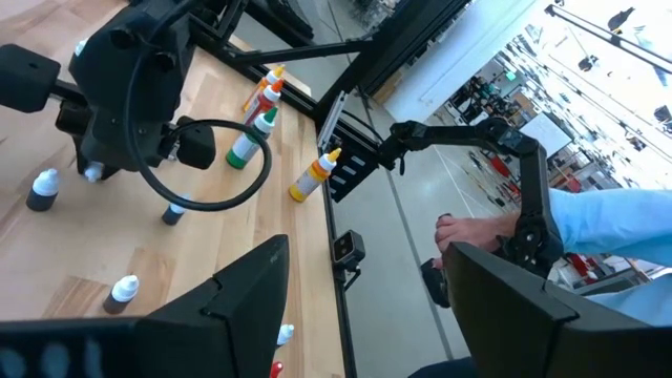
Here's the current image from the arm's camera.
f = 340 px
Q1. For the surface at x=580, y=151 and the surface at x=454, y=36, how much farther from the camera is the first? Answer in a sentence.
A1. The gap is 0.7 metres.

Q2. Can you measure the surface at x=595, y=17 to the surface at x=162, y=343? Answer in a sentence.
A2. I get 5.5 metres.

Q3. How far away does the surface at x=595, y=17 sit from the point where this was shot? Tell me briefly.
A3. Roughly 4.0 metres.

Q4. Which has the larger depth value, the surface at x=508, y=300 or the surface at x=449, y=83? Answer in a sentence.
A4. That would be the surface at x=449, y=83.

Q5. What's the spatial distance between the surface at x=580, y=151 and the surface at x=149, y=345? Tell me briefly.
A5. ~5.1 metres

